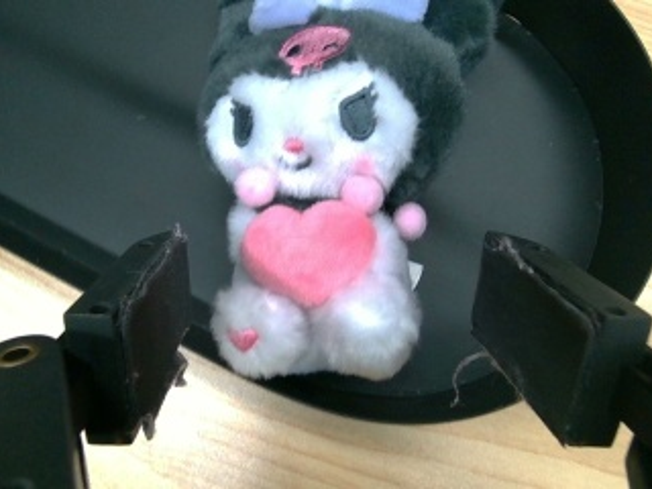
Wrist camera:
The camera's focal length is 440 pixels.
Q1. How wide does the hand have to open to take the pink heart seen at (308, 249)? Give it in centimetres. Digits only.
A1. 2.8

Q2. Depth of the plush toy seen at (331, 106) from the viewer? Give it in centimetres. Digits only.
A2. 10.7

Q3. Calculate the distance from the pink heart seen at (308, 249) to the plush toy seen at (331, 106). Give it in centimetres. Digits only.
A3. 3.6

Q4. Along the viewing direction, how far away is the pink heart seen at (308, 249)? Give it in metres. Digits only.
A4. 0.099

